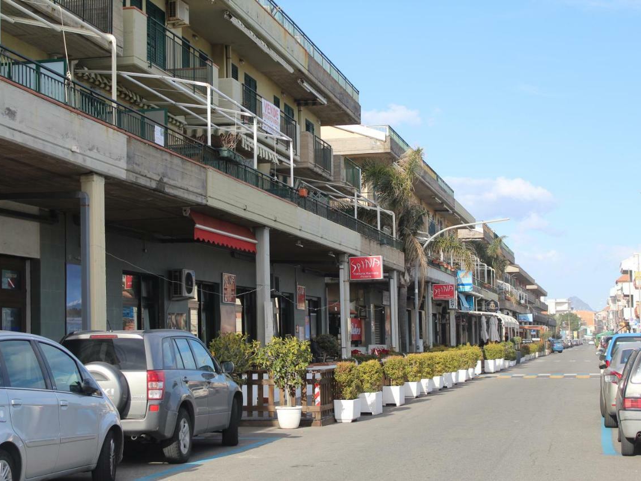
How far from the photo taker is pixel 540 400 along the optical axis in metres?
22.7

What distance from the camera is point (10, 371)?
780 centimetres

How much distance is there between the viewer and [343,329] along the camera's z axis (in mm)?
30587

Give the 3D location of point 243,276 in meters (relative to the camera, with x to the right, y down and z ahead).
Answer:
(-2.78, 1.31, 31.29)

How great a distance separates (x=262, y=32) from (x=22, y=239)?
12.5 meters

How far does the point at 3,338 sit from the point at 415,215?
3089 centimetres

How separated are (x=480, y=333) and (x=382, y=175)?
1431 inches

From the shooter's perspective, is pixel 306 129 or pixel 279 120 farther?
pixel 306 129

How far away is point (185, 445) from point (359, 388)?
23.0 feet

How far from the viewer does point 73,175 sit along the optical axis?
1540cm

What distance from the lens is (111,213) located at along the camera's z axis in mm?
20173

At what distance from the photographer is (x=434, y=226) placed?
57574mm

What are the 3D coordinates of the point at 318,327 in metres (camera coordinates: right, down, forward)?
(-0.11, 4.06, 40.41)

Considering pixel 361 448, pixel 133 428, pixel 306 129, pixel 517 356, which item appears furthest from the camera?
pixel 517 356

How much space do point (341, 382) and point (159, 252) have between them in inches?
367

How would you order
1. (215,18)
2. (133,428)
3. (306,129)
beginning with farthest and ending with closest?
(306,129)
(215,18)
(133,428)

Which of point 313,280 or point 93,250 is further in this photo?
point 313,280

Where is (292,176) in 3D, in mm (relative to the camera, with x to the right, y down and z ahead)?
(-854, -1947, 26165)

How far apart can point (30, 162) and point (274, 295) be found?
19470 millimetres

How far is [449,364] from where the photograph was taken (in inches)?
1161

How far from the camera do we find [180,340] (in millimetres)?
12567

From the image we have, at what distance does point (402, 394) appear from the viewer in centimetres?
2219

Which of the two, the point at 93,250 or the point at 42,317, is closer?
the point at 93,250
